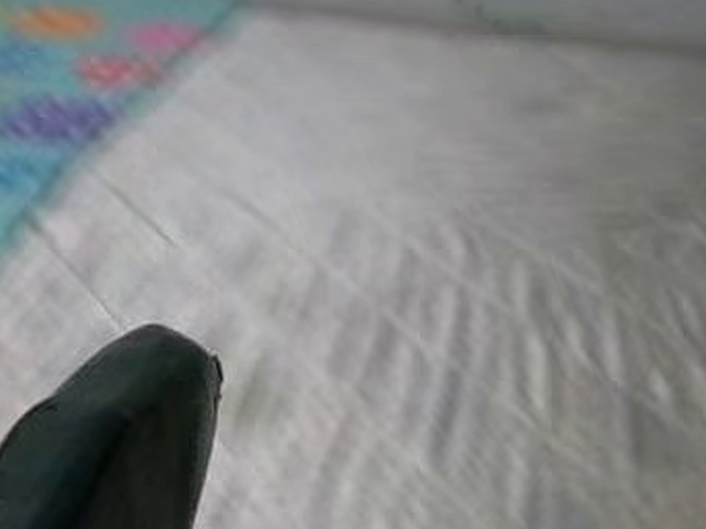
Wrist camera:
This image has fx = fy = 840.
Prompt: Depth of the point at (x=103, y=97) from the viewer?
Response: 1154mm

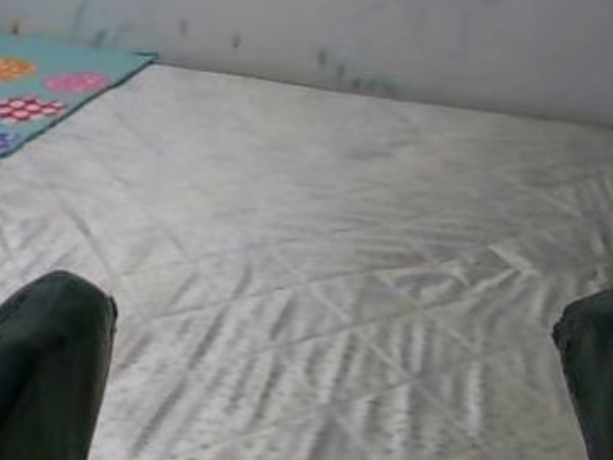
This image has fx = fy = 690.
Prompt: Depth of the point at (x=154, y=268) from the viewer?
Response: 830mm

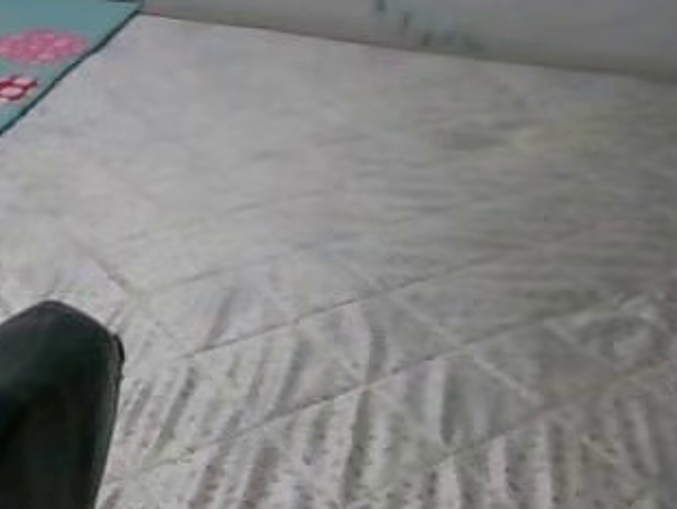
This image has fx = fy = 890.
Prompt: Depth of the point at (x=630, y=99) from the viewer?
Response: 1254mm

